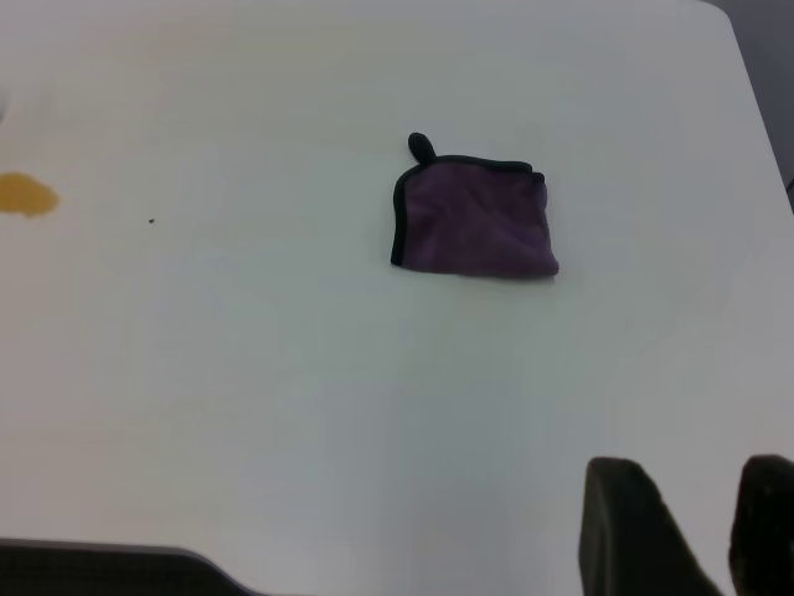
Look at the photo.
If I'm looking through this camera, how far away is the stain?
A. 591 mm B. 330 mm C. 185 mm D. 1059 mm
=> A.
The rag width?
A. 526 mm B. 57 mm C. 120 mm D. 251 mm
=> C.
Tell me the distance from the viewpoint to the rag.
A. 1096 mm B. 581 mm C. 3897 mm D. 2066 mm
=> B.
